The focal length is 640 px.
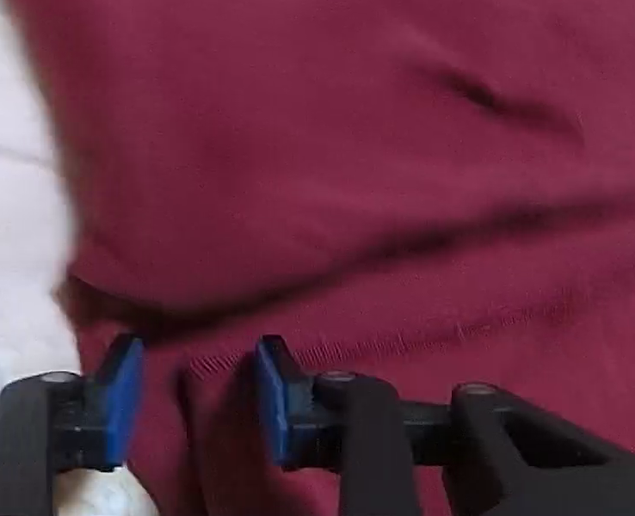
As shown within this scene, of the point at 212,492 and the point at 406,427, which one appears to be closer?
the point at 406,427

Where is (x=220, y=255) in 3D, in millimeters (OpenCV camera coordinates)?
(-26, -1, 170)

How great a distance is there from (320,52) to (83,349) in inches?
5.25

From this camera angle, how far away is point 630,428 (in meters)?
0.234

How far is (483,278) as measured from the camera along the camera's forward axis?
0.729ft

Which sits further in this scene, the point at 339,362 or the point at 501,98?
the point at 501,98

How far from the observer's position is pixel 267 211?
0.182 meters

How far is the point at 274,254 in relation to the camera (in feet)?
0.587

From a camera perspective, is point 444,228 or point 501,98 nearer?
point 444,228

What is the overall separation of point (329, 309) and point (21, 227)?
9.0 centimetres

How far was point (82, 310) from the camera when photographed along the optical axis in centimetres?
16.3

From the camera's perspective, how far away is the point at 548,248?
0.245 metres

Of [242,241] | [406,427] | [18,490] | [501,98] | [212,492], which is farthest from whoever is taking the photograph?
[501,98]

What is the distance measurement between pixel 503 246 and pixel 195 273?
12.4 centimetres

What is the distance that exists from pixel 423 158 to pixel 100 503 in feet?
0.526

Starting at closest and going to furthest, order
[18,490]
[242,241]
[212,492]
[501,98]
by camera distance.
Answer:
[18,490] → [212,492] → [242,241] → [501,98]

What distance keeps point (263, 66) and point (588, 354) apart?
167 millimetres

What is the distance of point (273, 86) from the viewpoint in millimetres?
204

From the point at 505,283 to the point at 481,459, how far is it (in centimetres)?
15.2

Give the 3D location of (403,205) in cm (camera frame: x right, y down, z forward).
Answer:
(2.9, -1.7, 21.2)

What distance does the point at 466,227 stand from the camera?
22.9 cm

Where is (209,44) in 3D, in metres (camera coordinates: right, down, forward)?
(-0.033, -0.067, 0.191)

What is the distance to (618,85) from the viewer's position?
1.067 feet
